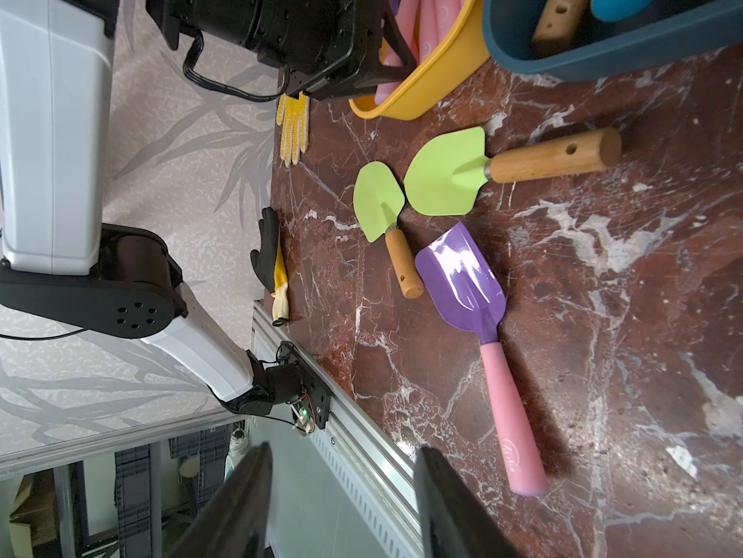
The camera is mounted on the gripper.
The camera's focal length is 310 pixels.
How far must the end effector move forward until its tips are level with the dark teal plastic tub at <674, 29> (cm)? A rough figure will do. About 10 cm
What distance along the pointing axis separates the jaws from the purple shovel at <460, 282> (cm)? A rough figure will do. About 19 cm
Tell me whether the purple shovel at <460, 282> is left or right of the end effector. Right
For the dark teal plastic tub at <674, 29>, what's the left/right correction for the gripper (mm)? Right 142 mm
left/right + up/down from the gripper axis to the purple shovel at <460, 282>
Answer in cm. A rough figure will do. Right 11 cm, down 4 cm
